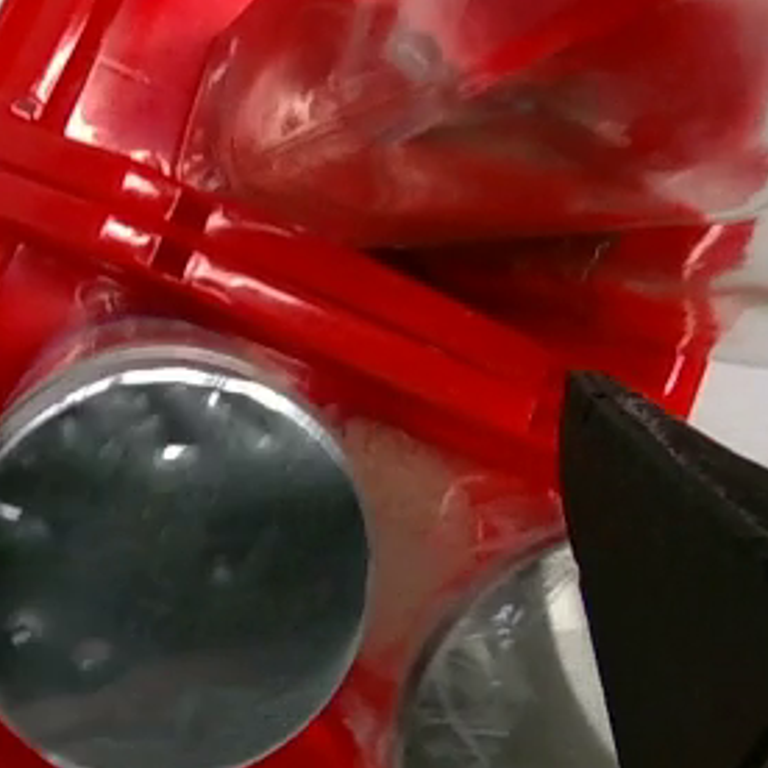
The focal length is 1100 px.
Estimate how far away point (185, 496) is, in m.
0.142
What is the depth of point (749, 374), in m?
0.338
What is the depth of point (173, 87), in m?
0.289
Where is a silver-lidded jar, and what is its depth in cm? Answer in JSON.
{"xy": [157, 552], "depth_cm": 14.1}
